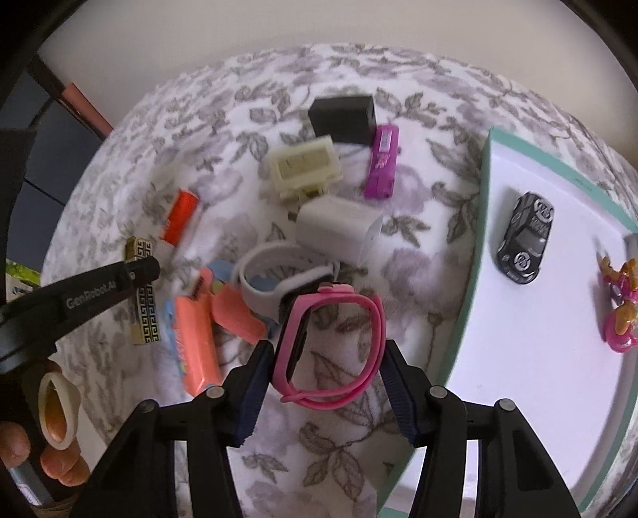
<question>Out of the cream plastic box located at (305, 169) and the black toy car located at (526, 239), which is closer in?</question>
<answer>The black toy car</answer>
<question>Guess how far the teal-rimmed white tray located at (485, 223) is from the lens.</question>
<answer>124mm</answer>
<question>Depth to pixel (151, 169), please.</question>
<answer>258mm</answer>
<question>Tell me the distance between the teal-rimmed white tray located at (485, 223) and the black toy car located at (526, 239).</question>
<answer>35mm</answer>
